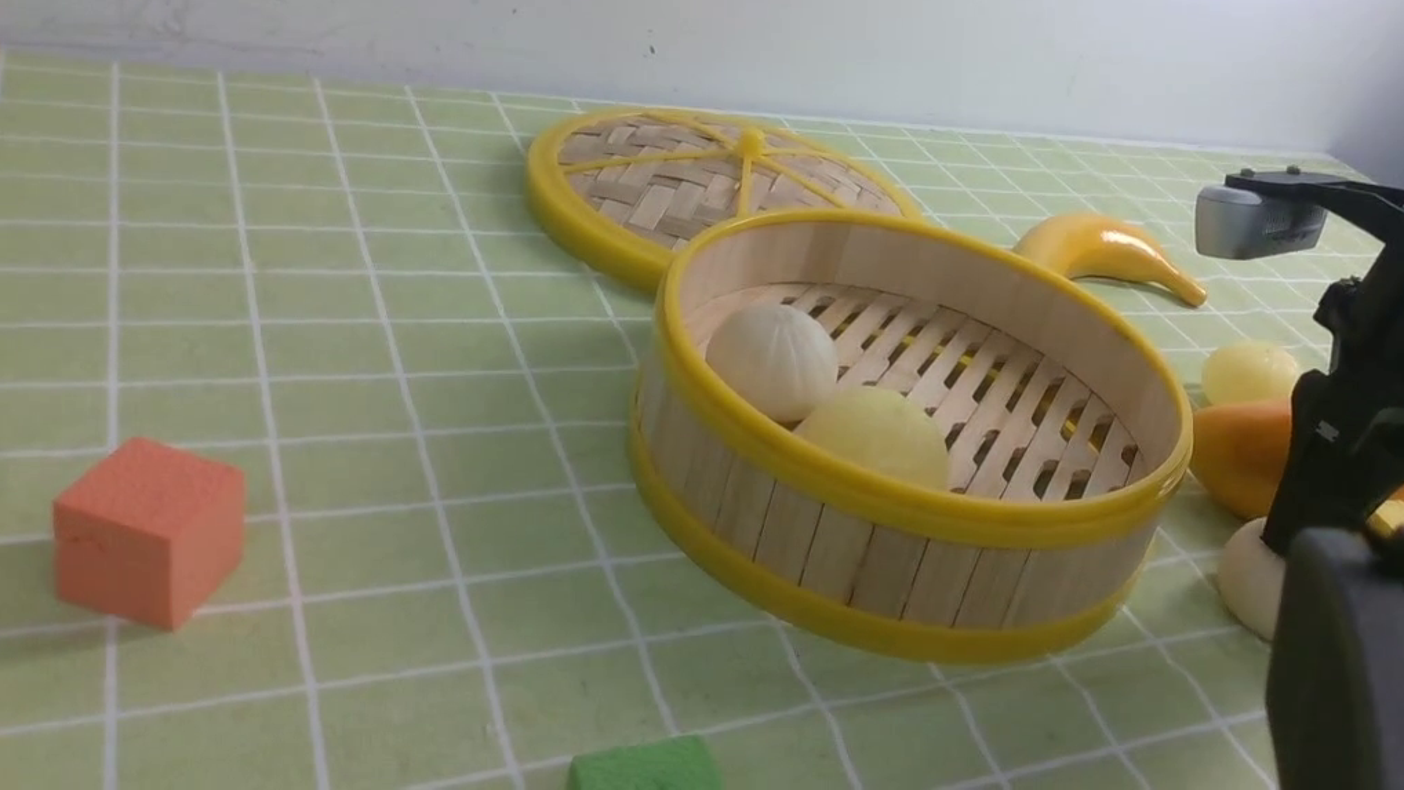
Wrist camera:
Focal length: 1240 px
Between the banana and the basket at pixel (979,571), which is at greater depth?
(a) the basket
(b) the banana
b
The basket at pixel (979,571) — how wide is it in reality?
(a) 1964 mm
(b) 193 mm
(c) 418 mm
(d) 906 mm
b
